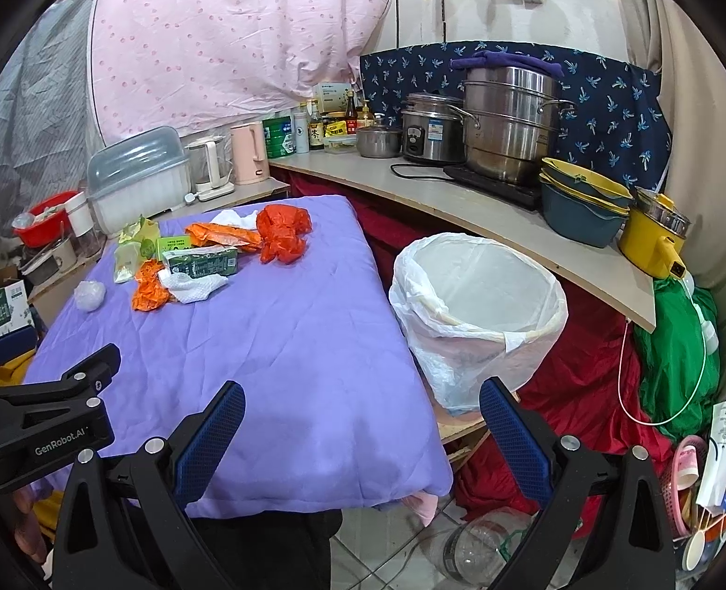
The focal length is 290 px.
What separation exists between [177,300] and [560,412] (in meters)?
0.875

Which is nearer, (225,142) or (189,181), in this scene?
(189,181)

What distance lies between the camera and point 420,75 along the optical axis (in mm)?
978

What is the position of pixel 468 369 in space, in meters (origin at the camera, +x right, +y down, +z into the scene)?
(0.132, 0.092, 0.336)

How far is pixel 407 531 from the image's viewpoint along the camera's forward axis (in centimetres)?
66.4

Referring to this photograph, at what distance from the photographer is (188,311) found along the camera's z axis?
0.365 metres

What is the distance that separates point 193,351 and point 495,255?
1.639ft

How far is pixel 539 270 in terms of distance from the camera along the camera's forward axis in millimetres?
416

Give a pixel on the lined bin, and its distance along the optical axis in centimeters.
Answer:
[480, 306], 52.0 centimeters

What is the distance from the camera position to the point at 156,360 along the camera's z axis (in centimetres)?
29.3

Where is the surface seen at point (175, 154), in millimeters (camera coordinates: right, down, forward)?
(-654, -494, 770)

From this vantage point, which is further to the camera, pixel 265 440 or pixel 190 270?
pixel 190 270

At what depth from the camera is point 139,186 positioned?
689 millimetres

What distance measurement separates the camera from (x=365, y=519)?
2.292ft

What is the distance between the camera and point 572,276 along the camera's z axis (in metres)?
0.391

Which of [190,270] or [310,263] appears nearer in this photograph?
[190,270]

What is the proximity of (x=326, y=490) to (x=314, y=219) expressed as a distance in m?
0.537

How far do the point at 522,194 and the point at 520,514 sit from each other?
82.3cm
